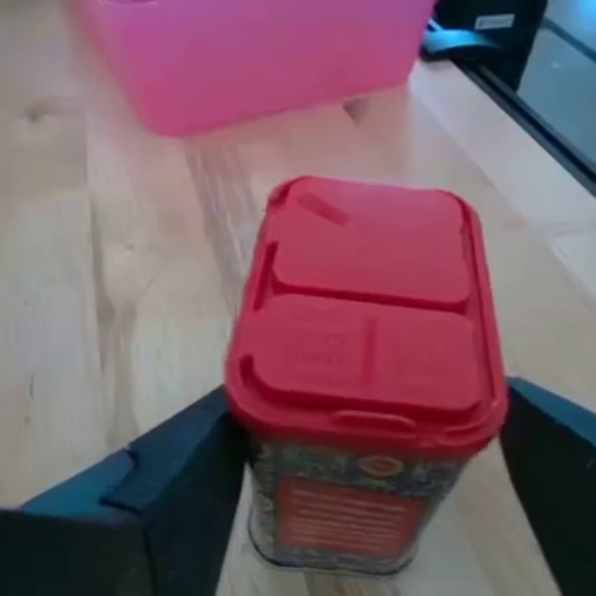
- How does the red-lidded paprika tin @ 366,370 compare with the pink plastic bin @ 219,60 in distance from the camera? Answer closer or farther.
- Closer
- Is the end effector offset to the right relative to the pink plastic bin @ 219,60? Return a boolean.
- True
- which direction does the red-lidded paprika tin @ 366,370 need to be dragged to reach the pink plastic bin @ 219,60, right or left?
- Left
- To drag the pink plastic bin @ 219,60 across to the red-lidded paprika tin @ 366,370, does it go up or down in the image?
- Down
